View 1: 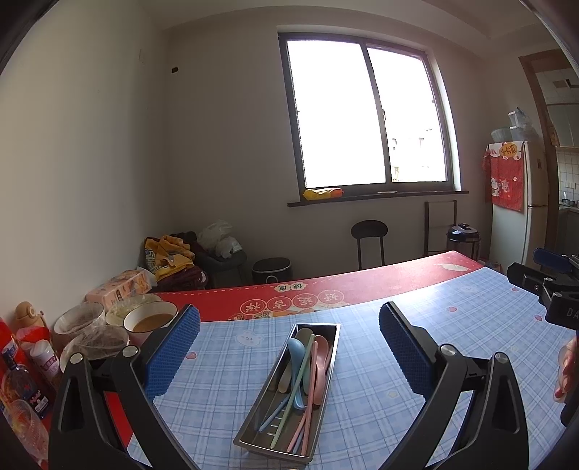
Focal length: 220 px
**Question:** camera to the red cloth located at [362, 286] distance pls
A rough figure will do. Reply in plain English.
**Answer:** About 636 mm.

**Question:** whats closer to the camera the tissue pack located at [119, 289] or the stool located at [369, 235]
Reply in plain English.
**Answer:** The tissue pack is the nearer one.

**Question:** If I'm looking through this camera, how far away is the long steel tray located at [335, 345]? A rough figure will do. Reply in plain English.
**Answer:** 351 mm.

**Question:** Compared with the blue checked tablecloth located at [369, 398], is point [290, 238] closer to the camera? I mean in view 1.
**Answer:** No

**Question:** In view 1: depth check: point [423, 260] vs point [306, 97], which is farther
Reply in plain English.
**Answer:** Point [306, 97] is more distant.

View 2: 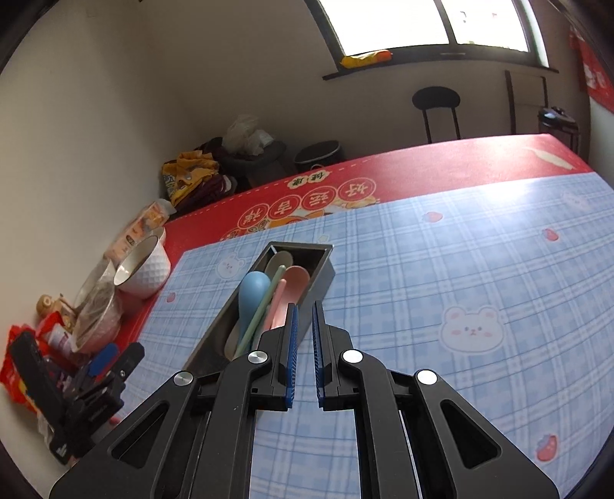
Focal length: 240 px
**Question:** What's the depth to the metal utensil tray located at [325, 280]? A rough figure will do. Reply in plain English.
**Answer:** Roughly 261 mm from the viewpoint.

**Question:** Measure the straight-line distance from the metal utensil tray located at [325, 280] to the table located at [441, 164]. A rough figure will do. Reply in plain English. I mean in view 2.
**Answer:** 327 mm or so.

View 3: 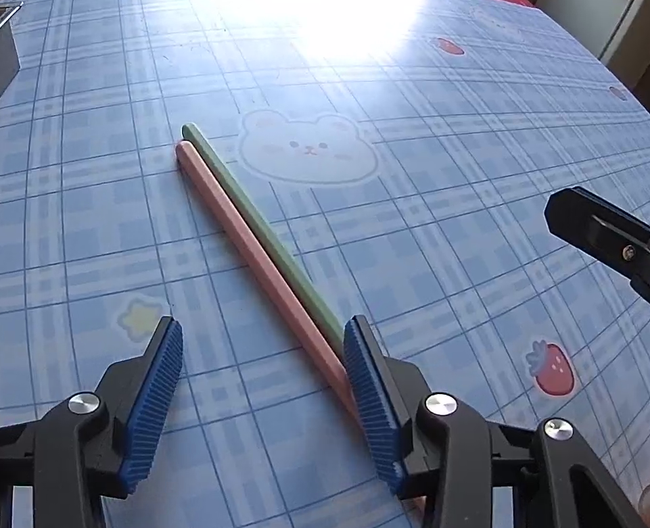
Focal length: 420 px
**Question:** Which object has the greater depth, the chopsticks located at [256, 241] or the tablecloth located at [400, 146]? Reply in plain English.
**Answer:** The tablecloth is the farther one.

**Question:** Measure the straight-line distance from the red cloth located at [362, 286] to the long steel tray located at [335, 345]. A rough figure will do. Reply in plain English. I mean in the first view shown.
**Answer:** Straight line: 322 mm.

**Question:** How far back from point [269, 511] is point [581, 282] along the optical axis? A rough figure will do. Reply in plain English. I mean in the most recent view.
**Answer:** Around 83 mm, I think.

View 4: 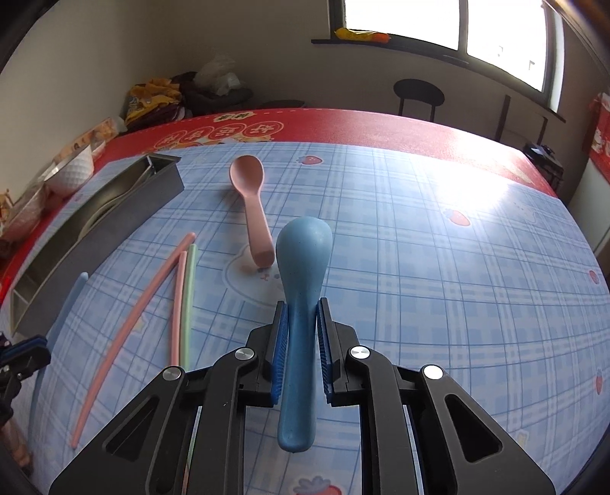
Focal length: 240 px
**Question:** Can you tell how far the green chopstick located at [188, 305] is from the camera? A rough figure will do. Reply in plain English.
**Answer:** 146 mm.

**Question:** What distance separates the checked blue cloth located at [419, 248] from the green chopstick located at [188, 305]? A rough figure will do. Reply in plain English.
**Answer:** About 180 mm.

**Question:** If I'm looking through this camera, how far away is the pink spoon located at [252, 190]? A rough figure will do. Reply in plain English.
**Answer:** I'd estimate 213 mm.

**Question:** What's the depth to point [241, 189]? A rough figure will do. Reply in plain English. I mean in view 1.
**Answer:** It's roughly 1359 mm from the lens.

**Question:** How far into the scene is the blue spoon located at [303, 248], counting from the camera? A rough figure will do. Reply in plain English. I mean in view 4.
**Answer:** Roughly 132 mm.

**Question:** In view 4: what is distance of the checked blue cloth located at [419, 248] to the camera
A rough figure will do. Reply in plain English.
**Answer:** I'd estimate 173 mm.

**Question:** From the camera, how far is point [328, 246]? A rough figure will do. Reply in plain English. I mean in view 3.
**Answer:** Roughly 161 mm from the viewpoint.

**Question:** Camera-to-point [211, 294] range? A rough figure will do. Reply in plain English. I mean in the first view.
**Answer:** 688 mm or so.

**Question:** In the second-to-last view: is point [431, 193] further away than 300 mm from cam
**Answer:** No

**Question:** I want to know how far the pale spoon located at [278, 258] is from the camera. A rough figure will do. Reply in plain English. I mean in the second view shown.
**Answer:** Maybe 296 mm.

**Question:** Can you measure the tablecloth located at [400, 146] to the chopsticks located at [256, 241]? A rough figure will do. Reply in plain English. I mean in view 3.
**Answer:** The distance is about 101 mm.

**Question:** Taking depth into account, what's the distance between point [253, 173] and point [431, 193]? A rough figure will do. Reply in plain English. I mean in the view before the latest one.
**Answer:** Close to 84 mm.

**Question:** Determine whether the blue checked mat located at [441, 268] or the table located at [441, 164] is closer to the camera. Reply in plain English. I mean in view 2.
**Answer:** The nearer one is the blue checked mat.

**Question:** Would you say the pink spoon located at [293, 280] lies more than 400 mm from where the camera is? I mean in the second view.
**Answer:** No

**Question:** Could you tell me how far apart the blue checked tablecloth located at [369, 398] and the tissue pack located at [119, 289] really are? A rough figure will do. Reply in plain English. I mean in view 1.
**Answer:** Around 767 mm, point to point.

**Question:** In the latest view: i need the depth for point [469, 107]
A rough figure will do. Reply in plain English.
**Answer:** 796 mm or so.

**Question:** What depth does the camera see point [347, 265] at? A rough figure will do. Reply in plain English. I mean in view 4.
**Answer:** Its depth is about 167 mm.

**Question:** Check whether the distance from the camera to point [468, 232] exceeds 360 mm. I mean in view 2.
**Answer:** No

